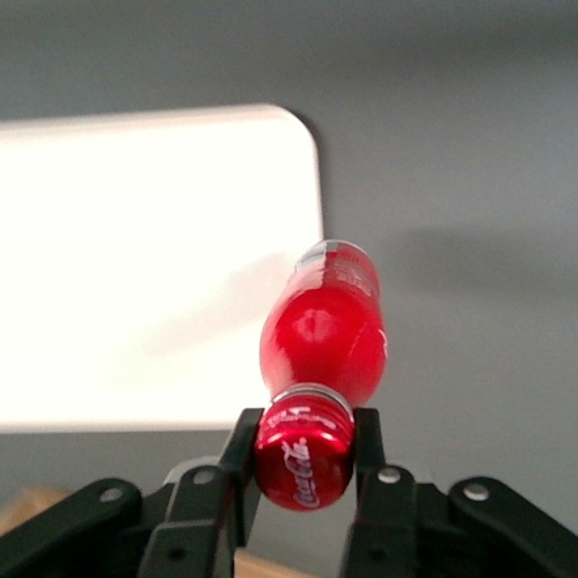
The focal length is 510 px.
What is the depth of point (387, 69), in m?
0.373
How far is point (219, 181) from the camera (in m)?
0.399
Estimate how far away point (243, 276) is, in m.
0.416
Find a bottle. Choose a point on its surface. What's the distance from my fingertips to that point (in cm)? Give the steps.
Where the fingertips would meet: at (302, 438), depth ≈ 15.5 cm
Bottle: at (323, 336), depth ≈ 16.5 cm
Ahead = object depth - fingertip depth = 16.5 - 15.5 = 1.0 cm
Right of the fingertips ≈ 0.6 cm
Down from the fingertips ≈ -3.0 cm
Distance = sqrt(ahead^2 + right^2 + down^2) = sqrt(1.0^2 + 0.6^2 + (-3.0)^2) = 3.2 cm
